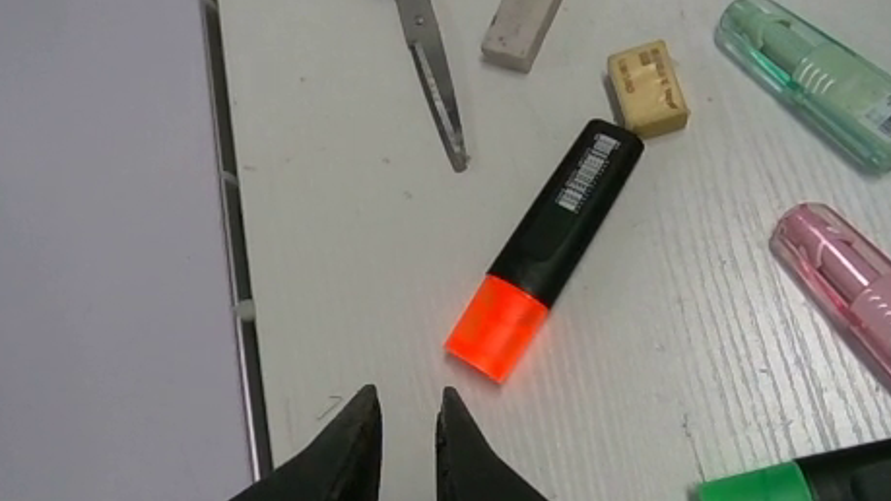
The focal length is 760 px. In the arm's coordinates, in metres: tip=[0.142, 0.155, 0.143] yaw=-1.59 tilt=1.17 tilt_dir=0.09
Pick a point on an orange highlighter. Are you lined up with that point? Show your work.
Orange highlighter: at (546, 247)
Going straight down, the gripper lands at: (512, 464)
Error right in the picture ≈ 0.016 m
Error up in the picture ≈ 0.076 m
Picture right, in the arm's axes = (cos(yaw), sin(yaw)) = (cos(-1.59), sin(-1.59)) = (-0.019, -1.000)
Picture up, in the arm's axes = (-sin(yaw), cos(yaw)) = (1.000, -0.019)
Move = error right · picture right + error up · picture up = 0.016 · (-0.019, -1.000) + 0.076 · (1.000, -0.019) = (0.076, -0.017) m
Goal = tip + move = (0.142, 0.155) + (0.076, -0.017) = (0.218, 0.138) m
Distance to move = √(0.076² + (-0.017)²) = 0.078 m
Lined up (within 0.02 m)? 0.078 ≥ 0.02, so no
